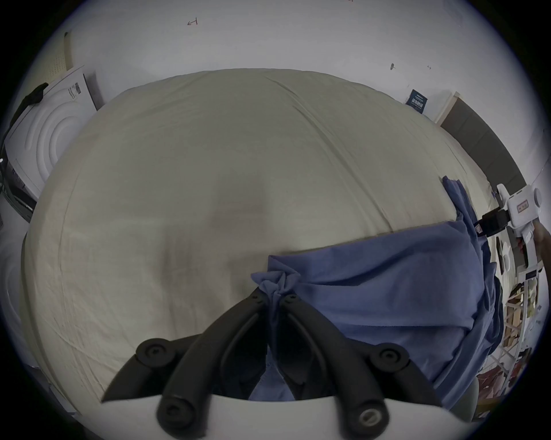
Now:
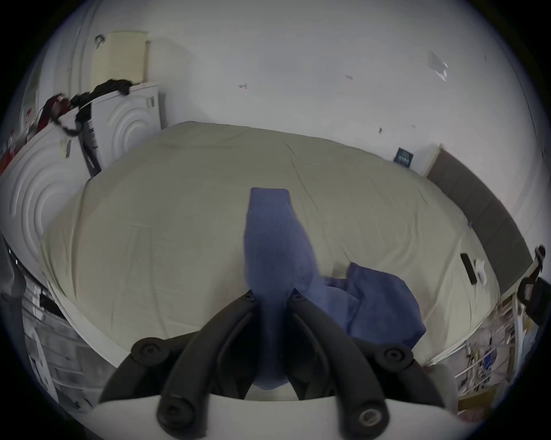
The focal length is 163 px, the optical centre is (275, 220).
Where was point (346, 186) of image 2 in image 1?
[396, 153]
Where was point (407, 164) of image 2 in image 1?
[420, 109]
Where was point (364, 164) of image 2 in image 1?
[389, 110]
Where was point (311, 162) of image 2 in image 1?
[325, 106]
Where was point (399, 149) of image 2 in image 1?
[413, 92]
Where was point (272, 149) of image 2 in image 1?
[249, 91]
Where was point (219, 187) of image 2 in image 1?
[140, 221]
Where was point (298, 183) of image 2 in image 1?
[325, 158]
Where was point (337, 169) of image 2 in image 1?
[368, 119]
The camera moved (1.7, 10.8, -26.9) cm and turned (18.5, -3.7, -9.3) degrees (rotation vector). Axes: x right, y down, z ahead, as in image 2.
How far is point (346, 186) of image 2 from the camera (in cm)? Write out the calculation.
In image 1: (396, 153)
Lens distortion: too large to triangulate
Depth by eye ~ 51.2 cm
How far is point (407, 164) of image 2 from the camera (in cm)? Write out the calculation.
In image 1: (420, 109)
Lens distortion: too large to triangulate
Depth by eye ~ 101.0 cm
